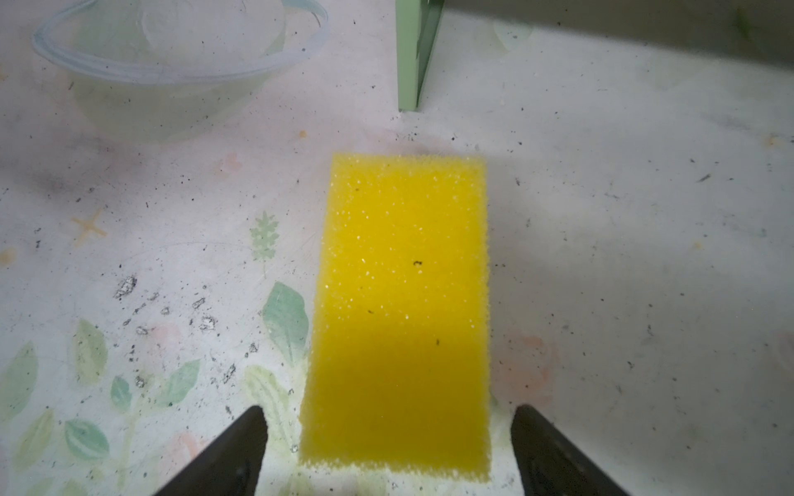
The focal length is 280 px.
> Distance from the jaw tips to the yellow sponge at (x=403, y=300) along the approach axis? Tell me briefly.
1.1 in ahead.
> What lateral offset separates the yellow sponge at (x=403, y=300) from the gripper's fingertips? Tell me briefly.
Close to 0.3 in to the right.
